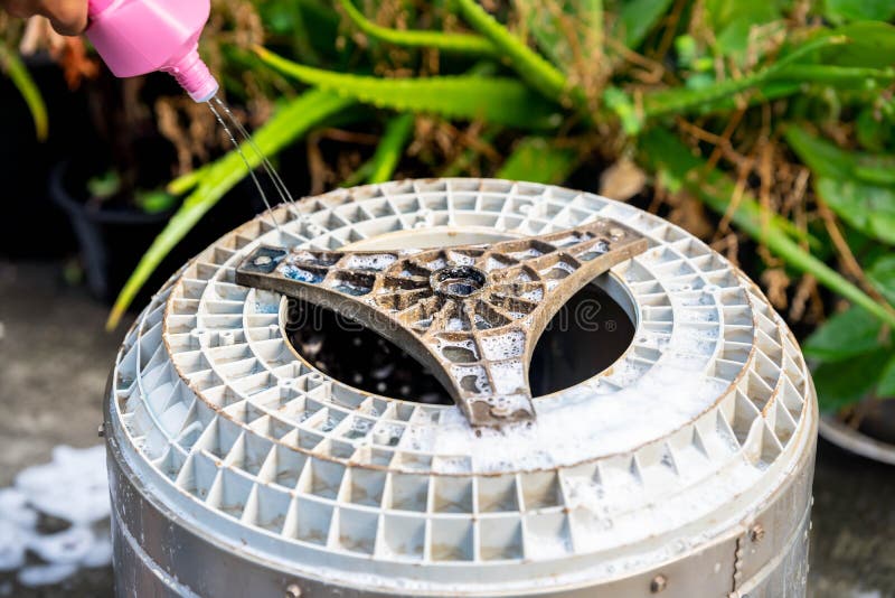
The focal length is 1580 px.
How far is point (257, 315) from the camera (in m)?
0.98
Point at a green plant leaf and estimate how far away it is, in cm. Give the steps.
Location: (432, 93)
Edge pixels: (255, 50), (557, 115)
Size in pixels = √((557 - 255)² + (115 - 50)²) = 309 px
True size ≈ 27.0 cm
Depth = focal length · true size / size in pixels = 1580 · 27.0 / 309 = 138.1 cm
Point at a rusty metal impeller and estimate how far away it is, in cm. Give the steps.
Location: (454, 304)
Edge pixels: (236, 280), (642, 250)
Size in pixels = √((642 - 236)² + (280 - 250)²) = 407 px
True size ≈ 25.0 cm
Depth = focal length · true size / size in pixels = 1580 · 25.0 / 407 = 97.1 cm
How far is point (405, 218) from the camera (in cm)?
106.7
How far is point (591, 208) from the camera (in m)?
1.09
